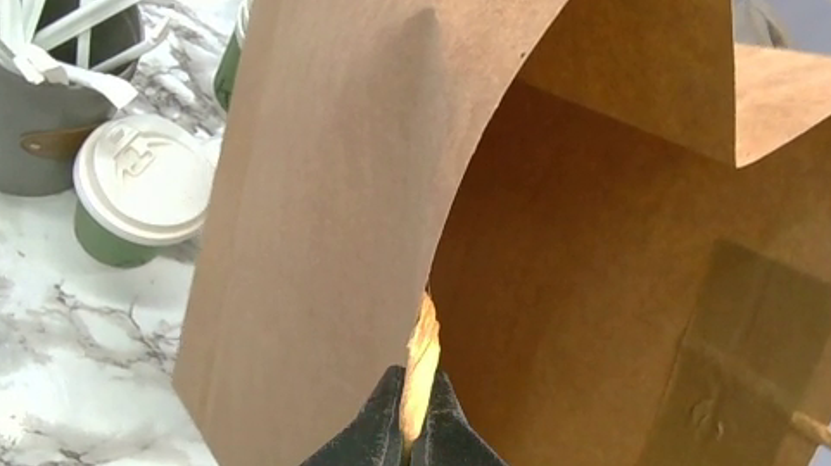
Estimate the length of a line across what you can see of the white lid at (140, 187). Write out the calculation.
Actual span ~ 8.7 cm
Edges: (127, 241), (158, 117)
Span in pixels = sqrt((158 - 127)**2 + (241 - 117)**2) = 128 px
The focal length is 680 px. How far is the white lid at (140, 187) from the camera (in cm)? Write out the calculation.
Distance = focal length * actual span / span in pixels = 680 * 8.7 / 128 = 46.2 cm
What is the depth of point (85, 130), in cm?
43.5
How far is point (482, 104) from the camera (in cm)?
11.1
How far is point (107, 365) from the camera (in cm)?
49.9
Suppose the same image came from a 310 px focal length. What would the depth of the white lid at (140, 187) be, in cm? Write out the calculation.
Distance = focal length * actual span / span in pixels = 310 * 8.7 / 128 = 21.1 cm
